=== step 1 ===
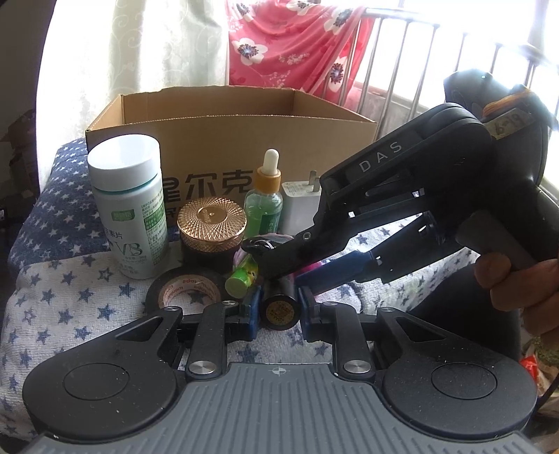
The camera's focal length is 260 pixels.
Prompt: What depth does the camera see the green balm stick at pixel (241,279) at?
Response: 14 cm.

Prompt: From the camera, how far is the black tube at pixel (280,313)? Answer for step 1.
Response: 12 cm.

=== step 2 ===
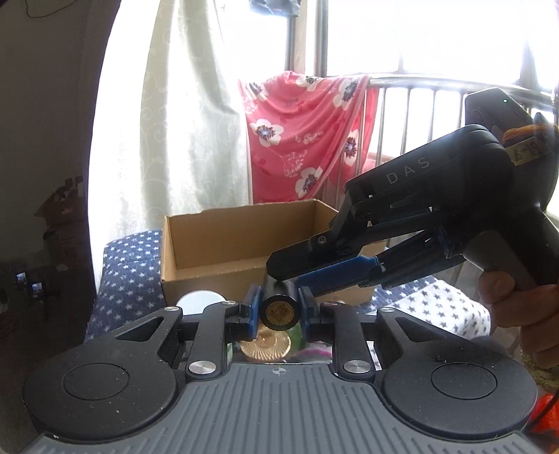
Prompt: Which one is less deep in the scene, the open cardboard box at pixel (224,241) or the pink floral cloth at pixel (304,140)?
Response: The open cardboard box.

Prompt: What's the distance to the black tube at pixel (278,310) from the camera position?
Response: 12 cm.

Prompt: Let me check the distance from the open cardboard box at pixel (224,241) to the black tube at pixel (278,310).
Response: 37 cm.

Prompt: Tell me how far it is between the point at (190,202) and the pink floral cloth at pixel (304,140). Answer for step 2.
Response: 73 cm.

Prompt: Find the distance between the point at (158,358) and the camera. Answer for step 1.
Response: 6 cm.

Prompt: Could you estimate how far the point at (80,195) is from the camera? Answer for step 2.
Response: 101 cm.

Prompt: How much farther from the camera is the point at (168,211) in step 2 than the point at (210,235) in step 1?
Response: 85 cm.

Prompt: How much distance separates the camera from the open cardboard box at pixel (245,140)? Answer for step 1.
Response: 22 cm.

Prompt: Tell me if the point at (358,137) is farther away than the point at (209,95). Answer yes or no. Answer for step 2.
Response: Yes.

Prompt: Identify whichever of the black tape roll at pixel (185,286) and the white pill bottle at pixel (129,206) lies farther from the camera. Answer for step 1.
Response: The black tape roll.

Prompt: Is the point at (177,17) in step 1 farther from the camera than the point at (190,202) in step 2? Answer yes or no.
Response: No.

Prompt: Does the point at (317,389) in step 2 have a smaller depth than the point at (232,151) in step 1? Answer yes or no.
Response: Yes.

